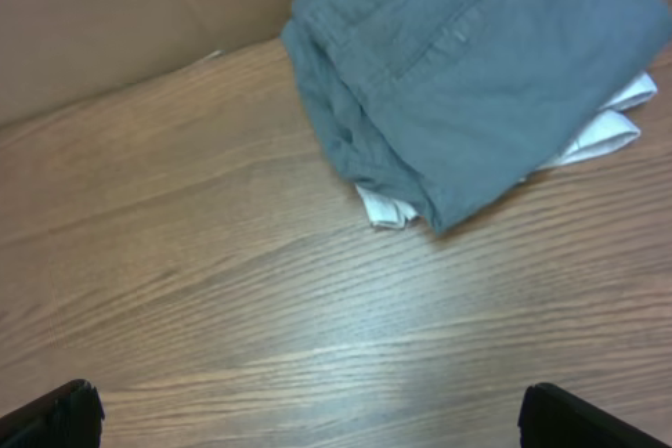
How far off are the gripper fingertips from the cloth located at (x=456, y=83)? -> 372mm.
